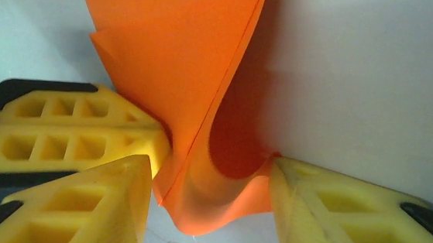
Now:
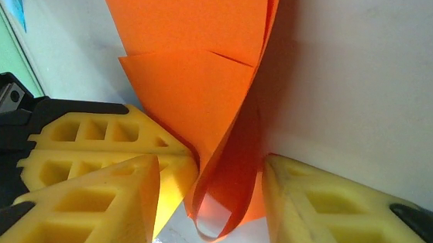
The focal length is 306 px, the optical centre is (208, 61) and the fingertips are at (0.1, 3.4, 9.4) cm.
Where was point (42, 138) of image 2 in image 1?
[3, 115]
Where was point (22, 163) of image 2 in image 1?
out of view
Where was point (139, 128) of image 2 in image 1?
[109, 105]
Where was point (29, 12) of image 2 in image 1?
out of view
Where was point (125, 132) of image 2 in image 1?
[94, 108]
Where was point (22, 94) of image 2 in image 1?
out of view
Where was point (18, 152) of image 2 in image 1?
out of view
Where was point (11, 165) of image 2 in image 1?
out of view
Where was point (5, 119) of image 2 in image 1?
out of view
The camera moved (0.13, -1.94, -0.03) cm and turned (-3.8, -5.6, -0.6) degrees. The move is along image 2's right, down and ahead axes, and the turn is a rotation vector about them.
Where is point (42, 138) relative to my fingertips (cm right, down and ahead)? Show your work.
Same point in image 1: (3, 115)
Lens distortion: small
Corrected for the turn = (3, 115) rotated by (3.8, 5.6, 0.6) degrees = (45, 90)
Parallax in y = 90 - 138 = -48 px
Pixels from centre = 90 - 61 = 29 px
Depth = (focal length * move down - pixels from centre * move ahead) / parallax = (306 * (-1.94) - 29 * (-0.03)) / (-48) = (-593.64 - (-0.87)) / (-48) = -592.77 / (-48) = 12.3 cm
Right of the camera = (x - centre x) * depth / focal length = (42 - 208) * 12.3 / 306 = -6.7 cm
Down from the camera = (y - centre y) * depth / focal length = (138 - 61) * 12.3 / 306 = 3.1 cm
From the fingertips = (right, down, depth) - fingertips = (-6.7, 3.1, 12.3) - (0.1, 3.4, 9.4) = (-6.8, -0.3, 2.9) cm
If I closed now, would that point be between the fingertips? no
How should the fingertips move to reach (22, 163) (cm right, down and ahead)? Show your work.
Same point in image 1: out of view, so can't triangulate
Estimated depth: about 11.4 cm
Right of the camera = (x - centre x) * depth / focal length = (22 - 208) * 11.4 / 306 = -6.9 cm
Down from the camera = (y - centre y) * depth / focal length = (163 - 61) * 11.4 / 306 = 3.8 cm
From the fingertips = (right, down, depth) - fingertips = (-6.9, 3.8, 11.4) - (0.1, 3.4, 9.4) = (-7.0, 0.4, 2.0) cm
If I closed now, would that point be between the fingertips? no
